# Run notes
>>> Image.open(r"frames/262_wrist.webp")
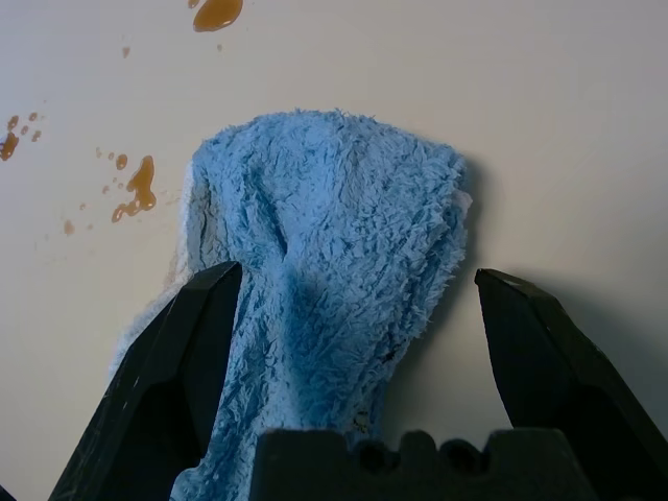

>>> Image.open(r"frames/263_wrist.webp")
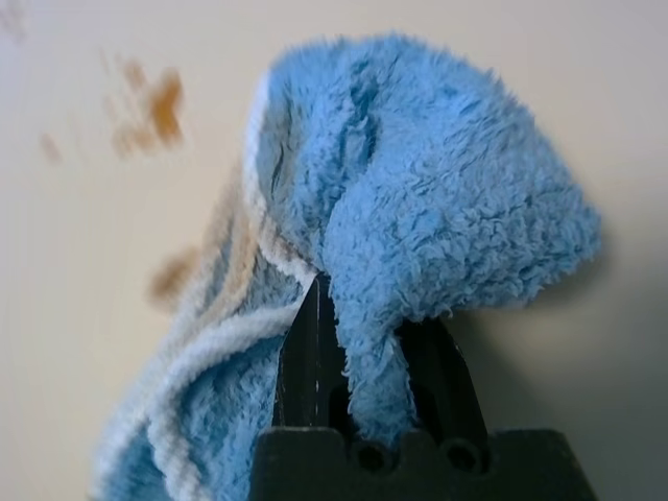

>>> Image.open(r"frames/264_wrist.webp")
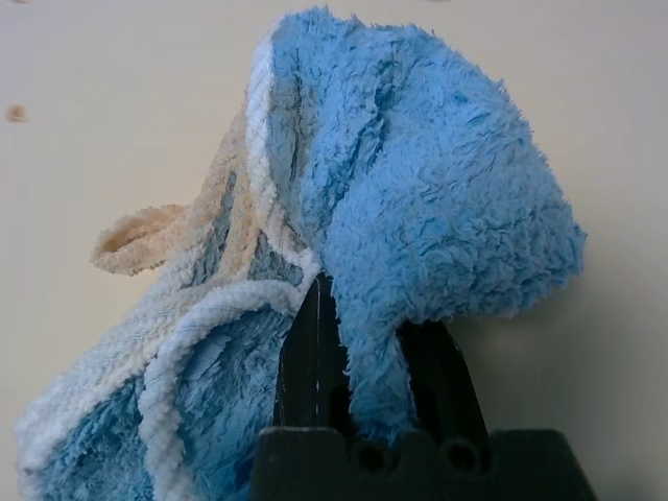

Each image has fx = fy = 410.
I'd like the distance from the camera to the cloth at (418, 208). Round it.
8 cm
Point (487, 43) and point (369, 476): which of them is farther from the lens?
point (487, 43)
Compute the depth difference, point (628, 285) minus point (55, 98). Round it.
-4 cm
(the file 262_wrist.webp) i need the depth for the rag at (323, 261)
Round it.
14 cm
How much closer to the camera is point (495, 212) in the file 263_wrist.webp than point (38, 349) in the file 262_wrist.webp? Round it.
15 cm
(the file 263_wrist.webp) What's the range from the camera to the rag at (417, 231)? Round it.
8 cm
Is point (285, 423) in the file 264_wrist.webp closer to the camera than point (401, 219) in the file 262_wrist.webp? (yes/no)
yes
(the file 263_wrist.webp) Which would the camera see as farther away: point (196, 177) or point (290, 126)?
point (196, 177)
